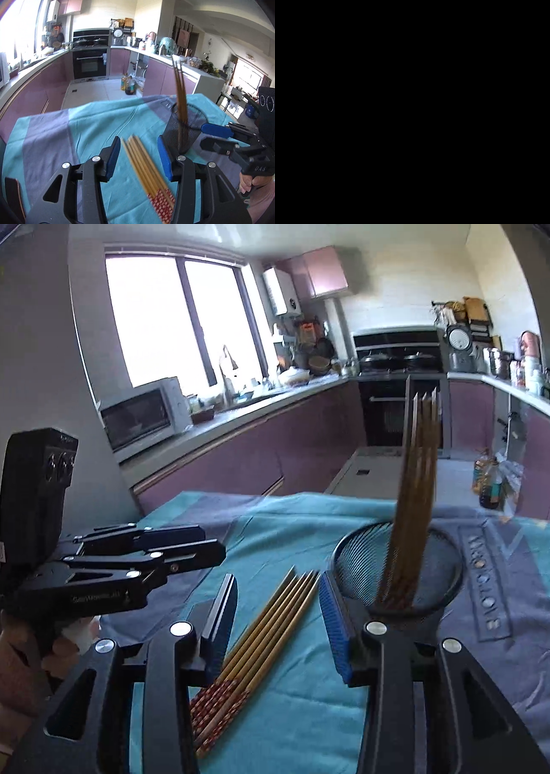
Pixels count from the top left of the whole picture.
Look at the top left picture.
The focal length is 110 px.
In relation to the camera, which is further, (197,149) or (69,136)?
(197,149)

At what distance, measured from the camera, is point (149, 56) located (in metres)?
1.269

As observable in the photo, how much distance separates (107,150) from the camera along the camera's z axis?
0.089 metres

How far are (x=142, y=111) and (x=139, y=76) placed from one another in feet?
5.037

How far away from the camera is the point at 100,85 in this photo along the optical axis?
6.618ft

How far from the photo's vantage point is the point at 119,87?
80.89 inches

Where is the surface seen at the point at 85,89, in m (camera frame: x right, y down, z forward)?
(-1.022, -0.434, 1.837)

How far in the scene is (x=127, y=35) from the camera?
2.150m

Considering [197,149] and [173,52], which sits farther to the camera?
[173,52]

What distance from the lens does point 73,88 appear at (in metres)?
1.794

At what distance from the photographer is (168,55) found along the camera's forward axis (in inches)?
51.27

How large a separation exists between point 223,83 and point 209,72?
27.5 centimetres

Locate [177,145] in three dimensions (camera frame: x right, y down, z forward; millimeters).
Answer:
(87, 75, 215)

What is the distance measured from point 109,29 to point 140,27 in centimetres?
75.2

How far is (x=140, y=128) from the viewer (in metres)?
0.277

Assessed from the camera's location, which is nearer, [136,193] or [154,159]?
[136,193]

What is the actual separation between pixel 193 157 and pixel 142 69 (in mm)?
1634
